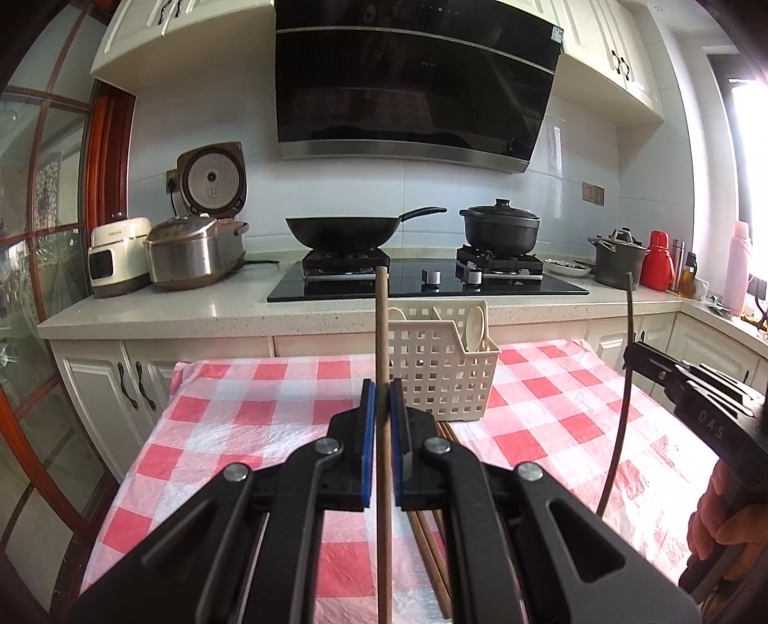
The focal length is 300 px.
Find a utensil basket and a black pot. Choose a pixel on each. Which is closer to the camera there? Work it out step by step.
Utensil basket: pixel (446, 382), depth ≈ 34.8 cm
Black pot: pixel (505, 230), depth ≈ 73.6 cm
Comparison: 34.8 < 73.6
Closer to the camera: utensil basket
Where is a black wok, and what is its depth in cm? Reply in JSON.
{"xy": [329, 234], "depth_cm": 68.0}
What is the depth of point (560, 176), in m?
1.083
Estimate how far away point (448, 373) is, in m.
0.347
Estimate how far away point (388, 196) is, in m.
1.029
